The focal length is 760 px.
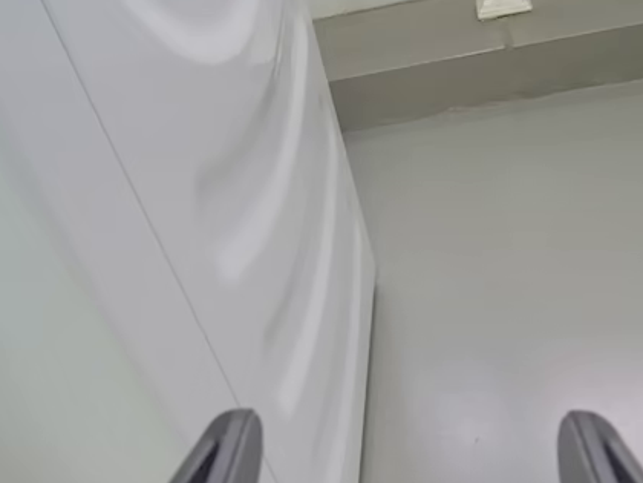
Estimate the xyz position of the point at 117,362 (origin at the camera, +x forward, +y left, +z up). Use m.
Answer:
(0.260, 0.070, -0.041)

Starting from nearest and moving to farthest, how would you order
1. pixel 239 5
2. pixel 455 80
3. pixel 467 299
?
pixel 239 5 < pixel 467 299 < pixel 455 80

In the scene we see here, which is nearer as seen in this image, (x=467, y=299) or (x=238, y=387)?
(x=238, y=387)

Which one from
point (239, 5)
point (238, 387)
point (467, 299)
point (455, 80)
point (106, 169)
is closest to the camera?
point (106, 169)

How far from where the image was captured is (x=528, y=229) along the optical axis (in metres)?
0.741

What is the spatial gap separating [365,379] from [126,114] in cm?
38.8

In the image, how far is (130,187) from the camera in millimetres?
277

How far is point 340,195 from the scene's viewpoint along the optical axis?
24.90 inches

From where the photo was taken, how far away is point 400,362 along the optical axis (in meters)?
0.644

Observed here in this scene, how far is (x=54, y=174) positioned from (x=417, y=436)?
0.415m

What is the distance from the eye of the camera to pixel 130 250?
0.884ft

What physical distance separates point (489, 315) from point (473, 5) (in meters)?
0.529

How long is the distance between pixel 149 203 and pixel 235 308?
8.6 cm

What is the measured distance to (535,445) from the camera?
0.538 m

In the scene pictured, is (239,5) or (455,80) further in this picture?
(455,80)

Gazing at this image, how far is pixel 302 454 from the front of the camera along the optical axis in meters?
0.426

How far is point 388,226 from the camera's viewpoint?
0.810 metres

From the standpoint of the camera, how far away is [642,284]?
2.090 ft

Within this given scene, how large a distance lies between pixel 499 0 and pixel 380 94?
0.190 meters

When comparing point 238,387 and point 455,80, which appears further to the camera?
point 455,80

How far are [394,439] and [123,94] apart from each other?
38.5cm

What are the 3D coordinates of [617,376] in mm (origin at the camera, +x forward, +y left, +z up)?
(566, -230, -104)

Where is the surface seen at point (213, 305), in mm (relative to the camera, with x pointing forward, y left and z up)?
(333, 47, -28)
